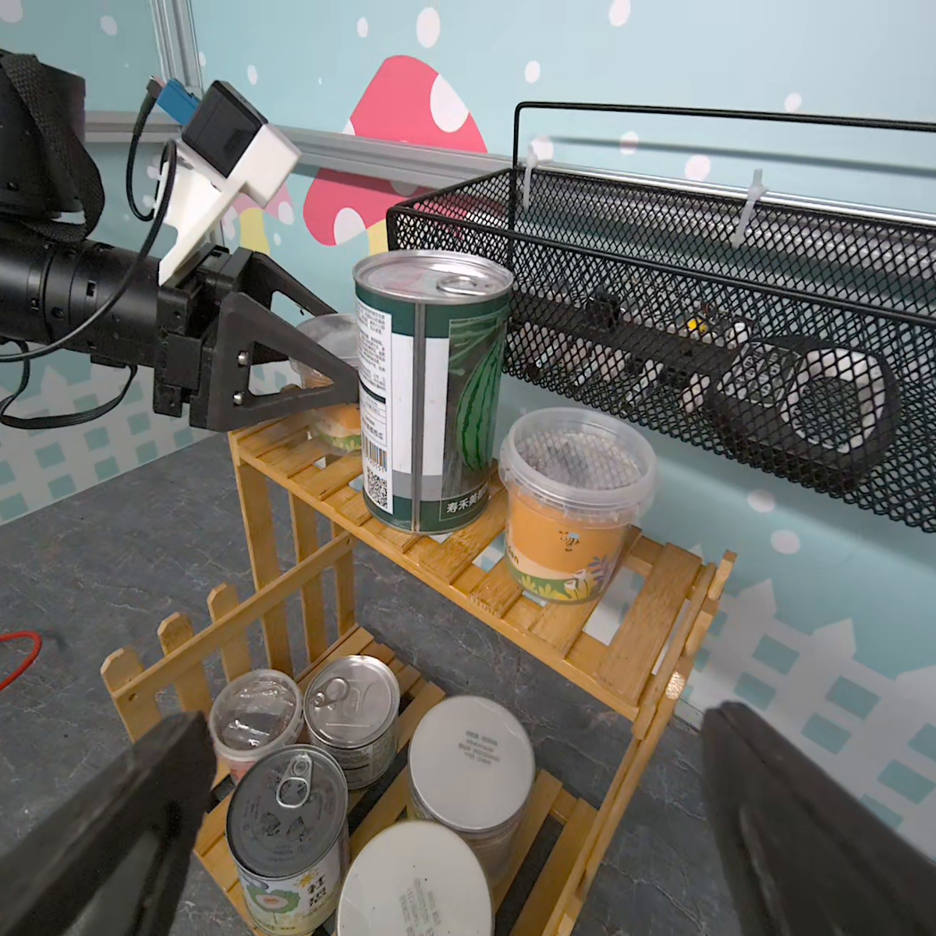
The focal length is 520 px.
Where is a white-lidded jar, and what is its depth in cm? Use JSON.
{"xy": [416, 882], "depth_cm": 29.4}
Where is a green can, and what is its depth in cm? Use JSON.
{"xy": [431, 297], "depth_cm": 22.0}
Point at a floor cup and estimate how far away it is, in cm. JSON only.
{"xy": [577, 466], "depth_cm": 23.3}
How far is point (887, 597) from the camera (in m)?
0.409
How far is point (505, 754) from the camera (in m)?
0.358
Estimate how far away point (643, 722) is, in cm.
21.6
